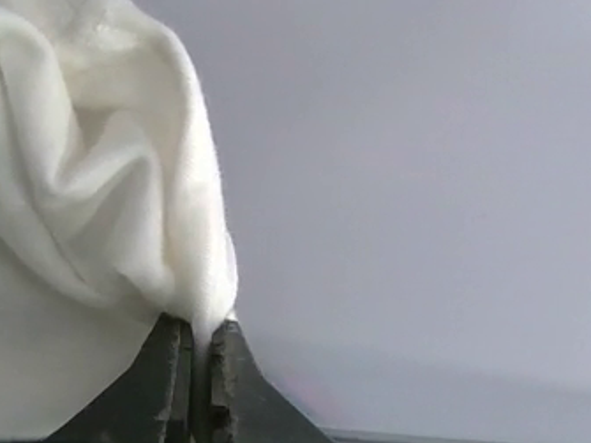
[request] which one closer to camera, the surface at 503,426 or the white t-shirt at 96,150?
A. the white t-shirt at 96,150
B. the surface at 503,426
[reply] A. the white t-shirt at 96,150
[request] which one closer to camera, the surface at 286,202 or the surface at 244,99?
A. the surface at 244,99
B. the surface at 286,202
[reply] A. the surface at 244,99
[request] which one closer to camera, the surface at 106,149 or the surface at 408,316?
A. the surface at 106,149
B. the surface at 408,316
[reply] A. the surface at 106,149
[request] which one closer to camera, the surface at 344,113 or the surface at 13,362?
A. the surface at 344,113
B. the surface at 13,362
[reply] B. the surface at 13,362
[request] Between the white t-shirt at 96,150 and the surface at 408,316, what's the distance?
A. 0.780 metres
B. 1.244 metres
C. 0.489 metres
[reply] C. 0.489 metres
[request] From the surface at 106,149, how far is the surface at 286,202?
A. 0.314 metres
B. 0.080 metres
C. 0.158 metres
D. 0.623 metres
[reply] A. 0.314 metres
